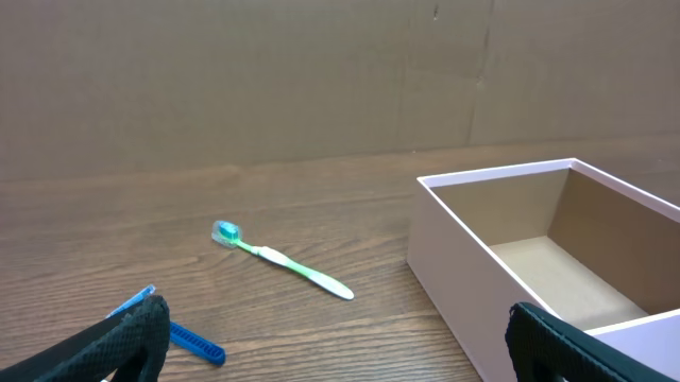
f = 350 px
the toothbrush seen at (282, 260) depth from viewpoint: 36.6 cm
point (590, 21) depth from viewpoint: 59.4 cm
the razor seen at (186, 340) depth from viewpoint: 28.1 cm
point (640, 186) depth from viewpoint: 52.9 cm
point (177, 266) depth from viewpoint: 37.0 cm
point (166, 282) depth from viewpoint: 34.9 cm
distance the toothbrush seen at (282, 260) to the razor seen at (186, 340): 11.7 cm
